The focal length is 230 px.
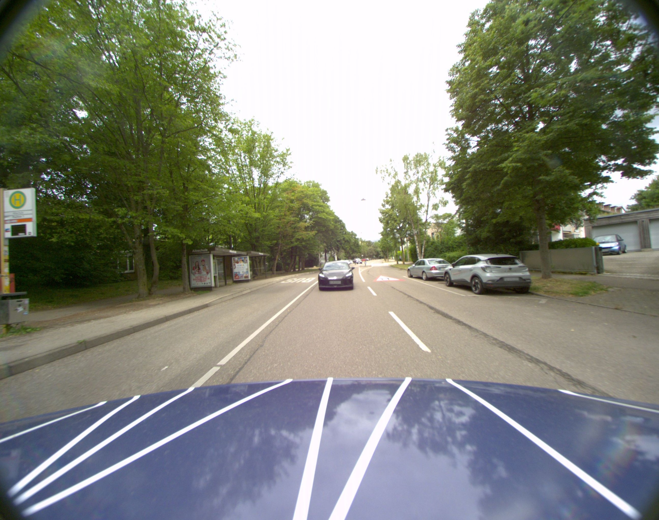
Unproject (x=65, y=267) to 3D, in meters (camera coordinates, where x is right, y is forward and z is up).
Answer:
(-13.00, 11.34, -0.26)

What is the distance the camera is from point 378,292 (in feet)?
37.4

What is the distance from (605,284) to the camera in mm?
9626

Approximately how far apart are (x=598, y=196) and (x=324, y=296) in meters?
15.9

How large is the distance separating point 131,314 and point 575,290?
51.7 feet

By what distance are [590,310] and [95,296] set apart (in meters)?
21.5

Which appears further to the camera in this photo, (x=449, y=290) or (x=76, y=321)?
(x=449, y=290)

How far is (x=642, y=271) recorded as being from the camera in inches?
437

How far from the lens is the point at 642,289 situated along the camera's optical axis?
324 inches

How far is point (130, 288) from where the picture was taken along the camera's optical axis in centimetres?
1552

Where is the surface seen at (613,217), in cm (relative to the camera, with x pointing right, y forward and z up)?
(2273, 1863, 361)

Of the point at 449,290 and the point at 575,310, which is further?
the point at 449,290

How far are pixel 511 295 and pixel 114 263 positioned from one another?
1022 inches

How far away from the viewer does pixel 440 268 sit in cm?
1384

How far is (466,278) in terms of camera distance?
32.2ft

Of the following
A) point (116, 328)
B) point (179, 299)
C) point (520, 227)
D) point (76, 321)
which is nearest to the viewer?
point (116, 328)

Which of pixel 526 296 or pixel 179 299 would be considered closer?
pixel 526 296

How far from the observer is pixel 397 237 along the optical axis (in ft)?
134

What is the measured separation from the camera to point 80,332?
586 cm

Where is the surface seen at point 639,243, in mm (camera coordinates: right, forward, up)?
(23620, 17726, 1473)

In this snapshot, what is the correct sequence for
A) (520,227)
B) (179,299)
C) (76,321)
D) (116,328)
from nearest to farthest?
(116,328), (76,321), (179,299), (520,227)

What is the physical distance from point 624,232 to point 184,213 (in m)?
31.2

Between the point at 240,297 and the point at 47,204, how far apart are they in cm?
707
